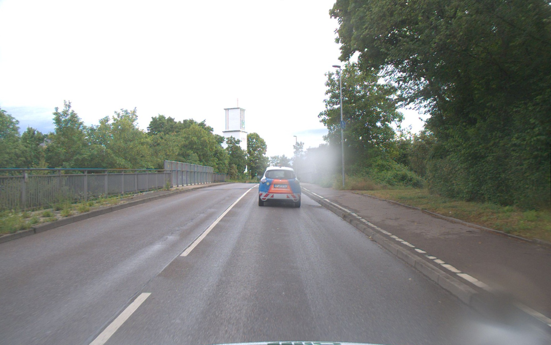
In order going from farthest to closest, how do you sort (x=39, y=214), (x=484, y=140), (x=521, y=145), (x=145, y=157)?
1. (x=145, y=157)
2. (x=484, y=140)
3. (x=39, y=214)
4. (x=521, y=145)

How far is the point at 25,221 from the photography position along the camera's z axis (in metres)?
10.2

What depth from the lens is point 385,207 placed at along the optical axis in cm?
1609

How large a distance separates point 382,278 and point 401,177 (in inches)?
1197

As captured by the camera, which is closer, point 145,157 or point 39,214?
point 39,214

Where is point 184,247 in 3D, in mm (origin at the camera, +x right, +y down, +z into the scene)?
(-1810, 1394, 8781)

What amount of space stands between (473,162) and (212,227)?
8378mm

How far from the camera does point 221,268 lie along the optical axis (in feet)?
23.0

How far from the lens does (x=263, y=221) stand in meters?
13.2

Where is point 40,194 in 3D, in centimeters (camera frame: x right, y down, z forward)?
(-710, 69, 1376)

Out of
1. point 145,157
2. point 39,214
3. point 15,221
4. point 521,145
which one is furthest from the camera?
point 145,157

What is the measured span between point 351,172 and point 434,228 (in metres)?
28.3

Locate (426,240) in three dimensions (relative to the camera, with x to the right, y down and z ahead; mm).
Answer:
(2800, 1294, 8857)

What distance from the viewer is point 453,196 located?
16.0 meters

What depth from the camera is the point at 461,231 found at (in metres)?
9.93

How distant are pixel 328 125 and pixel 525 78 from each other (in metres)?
29.0

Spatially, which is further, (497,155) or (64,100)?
(64,100)

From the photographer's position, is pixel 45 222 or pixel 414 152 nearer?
pixel 45 222

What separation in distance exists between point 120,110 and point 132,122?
148 inches

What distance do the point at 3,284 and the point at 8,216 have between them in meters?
5.42

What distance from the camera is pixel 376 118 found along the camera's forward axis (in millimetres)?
41557

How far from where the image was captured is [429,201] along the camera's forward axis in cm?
1580

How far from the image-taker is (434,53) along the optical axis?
12.5 m
